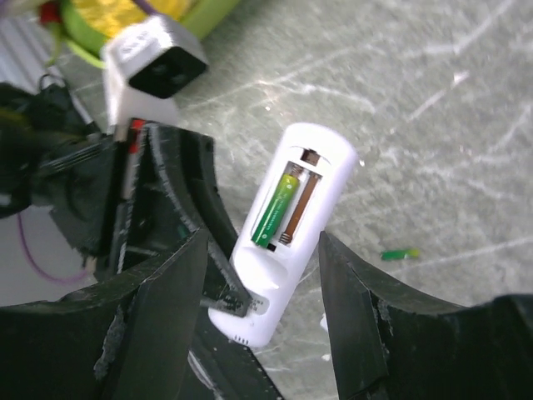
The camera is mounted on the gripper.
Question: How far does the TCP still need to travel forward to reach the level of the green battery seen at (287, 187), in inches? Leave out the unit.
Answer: 2.0

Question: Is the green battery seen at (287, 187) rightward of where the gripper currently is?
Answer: Yes.

